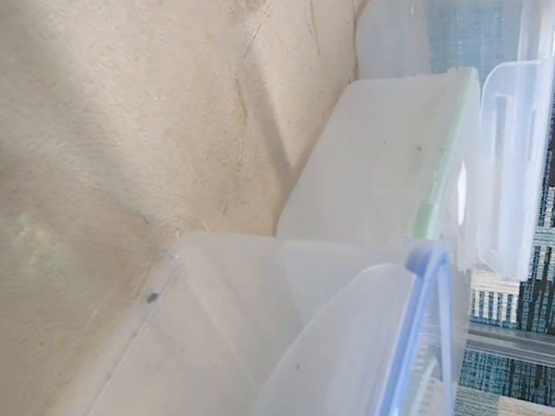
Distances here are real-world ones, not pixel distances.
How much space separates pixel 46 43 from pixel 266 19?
11.3 cm

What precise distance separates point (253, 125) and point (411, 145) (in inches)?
2.82

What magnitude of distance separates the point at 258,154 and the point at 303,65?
0.195ft

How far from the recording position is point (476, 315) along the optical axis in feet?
2.732

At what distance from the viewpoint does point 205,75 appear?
0.605 feet

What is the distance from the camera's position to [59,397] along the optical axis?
13.5 centimetres

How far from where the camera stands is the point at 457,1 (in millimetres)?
301

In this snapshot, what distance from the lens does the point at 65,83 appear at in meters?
0.131

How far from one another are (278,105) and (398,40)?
11.9 centimetres

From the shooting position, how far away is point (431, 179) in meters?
0.210

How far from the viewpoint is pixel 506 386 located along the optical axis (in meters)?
0.781

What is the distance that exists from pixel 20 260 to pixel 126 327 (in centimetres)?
4.2

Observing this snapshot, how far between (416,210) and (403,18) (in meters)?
0.159

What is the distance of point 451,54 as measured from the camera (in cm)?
30.2

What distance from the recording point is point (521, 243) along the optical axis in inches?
13.54

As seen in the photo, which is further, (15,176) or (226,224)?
(226,224)

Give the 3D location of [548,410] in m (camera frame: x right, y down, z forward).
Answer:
(0.405, 0.284, 0.742)

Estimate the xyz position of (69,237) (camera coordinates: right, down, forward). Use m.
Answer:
(-0.054, 0.007, 0.135)

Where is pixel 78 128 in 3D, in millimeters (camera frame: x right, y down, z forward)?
(-52, -19, 136)
